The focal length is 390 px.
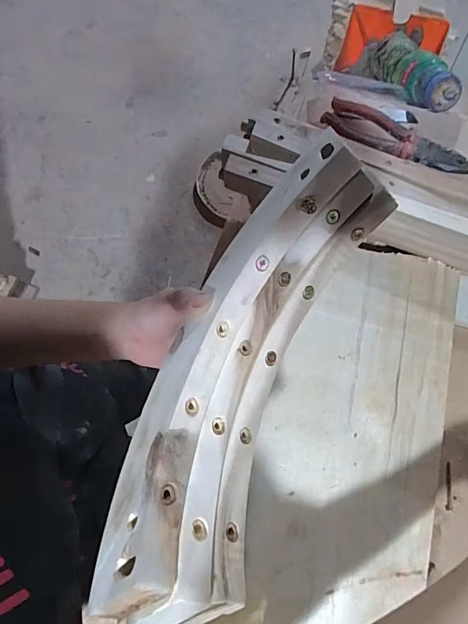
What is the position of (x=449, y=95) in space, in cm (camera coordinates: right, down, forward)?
(25.3, -25.3, 43.2)

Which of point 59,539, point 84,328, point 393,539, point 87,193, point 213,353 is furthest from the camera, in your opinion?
point 87,193

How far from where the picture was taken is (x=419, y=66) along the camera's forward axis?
46.2 centimetres

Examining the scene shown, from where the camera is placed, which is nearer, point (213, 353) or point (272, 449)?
point (213, 353)

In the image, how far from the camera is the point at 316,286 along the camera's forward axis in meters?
0.265

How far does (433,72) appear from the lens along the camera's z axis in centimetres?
44.5

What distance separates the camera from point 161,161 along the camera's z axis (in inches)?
60.65

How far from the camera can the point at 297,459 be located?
38.8 cm

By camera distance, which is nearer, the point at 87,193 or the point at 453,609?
the point at 453,609

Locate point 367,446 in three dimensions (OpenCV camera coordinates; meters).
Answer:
(0.138, 0.137, 0.392)

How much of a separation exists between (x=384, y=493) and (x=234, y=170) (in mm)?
367

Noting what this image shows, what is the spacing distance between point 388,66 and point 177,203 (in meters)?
1.040

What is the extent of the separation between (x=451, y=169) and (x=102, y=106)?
1603mm

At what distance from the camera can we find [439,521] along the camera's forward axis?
391mm

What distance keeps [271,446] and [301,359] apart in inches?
3.61

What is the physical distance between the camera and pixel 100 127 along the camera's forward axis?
161.9 centimetres

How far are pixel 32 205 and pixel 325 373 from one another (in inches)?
57.75

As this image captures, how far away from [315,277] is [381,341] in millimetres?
194

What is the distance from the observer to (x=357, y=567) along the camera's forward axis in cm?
37.2

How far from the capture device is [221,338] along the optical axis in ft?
0.797

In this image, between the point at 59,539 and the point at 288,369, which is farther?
the point at 288,369

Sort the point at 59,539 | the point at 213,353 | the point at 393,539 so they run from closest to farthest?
the point at 213,353 → the point at 59,539 → the point at 393,539

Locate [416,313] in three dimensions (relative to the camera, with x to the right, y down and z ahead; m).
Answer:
(0.206, 0.001, 0.423)
